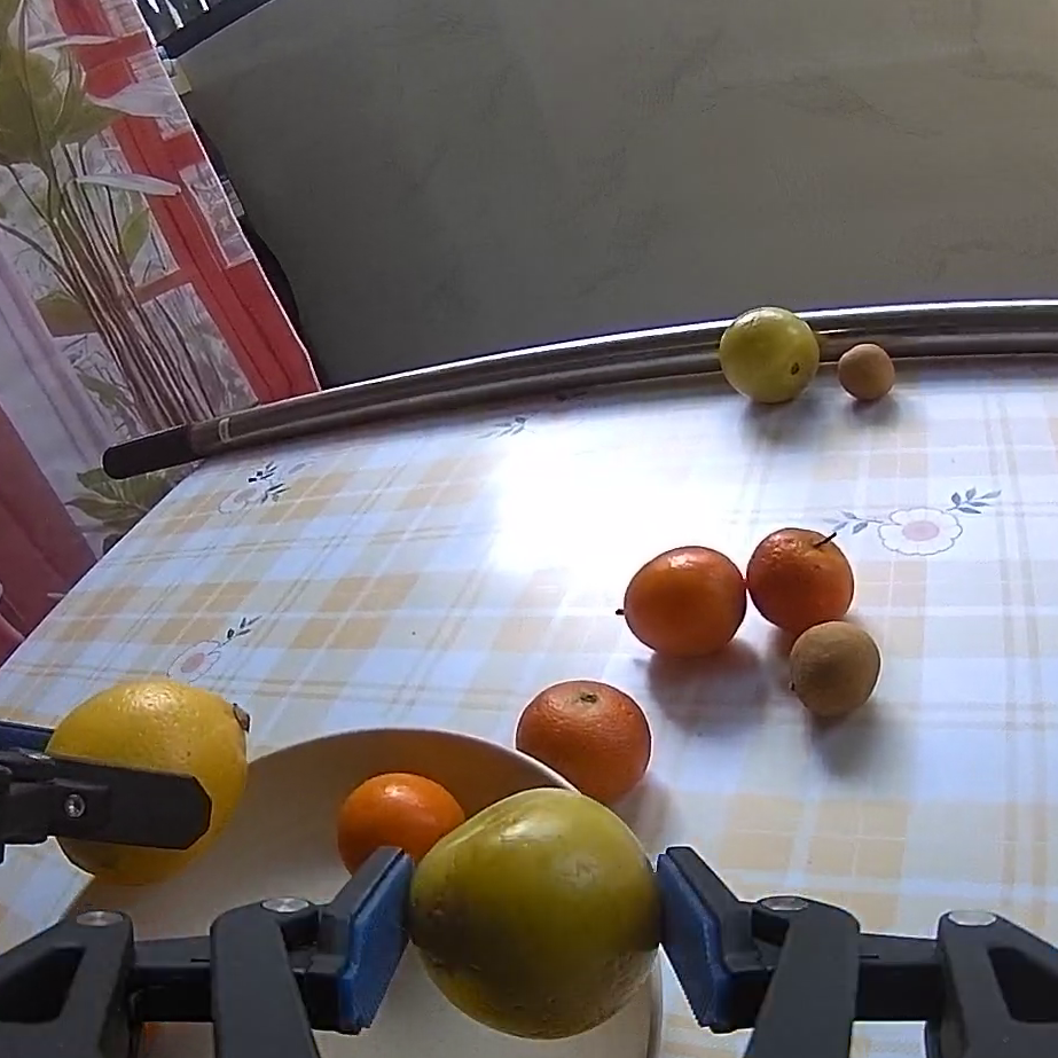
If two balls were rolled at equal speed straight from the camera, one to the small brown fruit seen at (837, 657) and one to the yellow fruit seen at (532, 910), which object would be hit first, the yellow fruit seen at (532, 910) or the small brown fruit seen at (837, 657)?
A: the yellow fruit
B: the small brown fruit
A

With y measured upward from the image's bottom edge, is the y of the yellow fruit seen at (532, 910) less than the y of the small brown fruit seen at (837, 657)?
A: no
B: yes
B

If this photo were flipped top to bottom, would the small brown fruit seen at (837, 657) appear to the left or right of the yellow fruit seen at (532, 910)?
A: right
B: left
A

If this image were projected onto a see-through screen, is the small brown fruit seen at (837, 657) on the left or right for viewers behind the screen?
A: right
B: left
B

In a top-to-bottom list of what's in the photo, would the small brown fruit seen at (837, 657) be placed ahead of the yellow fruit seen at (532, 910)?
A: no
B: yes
B

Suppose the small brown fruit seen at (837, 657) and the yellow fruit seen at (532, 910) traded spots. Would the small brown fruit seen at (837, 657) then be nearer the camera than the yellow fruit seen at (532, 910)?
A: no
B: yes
B

